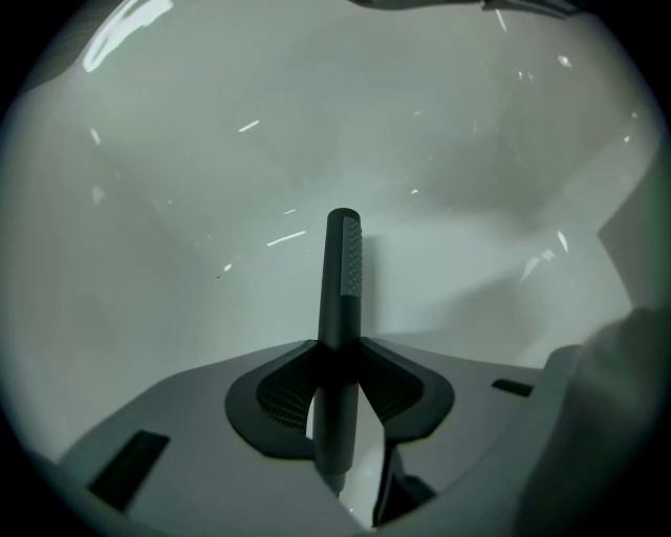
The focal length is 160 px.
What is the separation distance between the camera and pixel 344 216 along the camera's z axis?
11.6cm

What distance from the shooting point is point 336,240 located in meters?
0.112

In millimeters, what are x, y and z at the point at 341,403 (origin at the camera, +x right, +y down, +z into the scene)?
(4, 96, 88)

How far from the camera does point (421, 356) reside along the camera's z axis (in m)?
0.065

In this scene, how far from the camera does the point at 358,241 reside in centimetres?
11.5

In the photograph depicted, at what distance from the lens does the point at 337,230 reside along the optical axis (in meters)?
0.114

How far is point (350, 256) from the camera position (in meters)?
0.109

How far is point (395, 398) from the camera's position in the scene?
0.199 ft

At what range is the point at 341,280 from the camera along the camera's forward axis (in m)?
0.105

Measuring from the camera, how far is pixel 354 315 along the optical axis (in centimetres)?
10.4
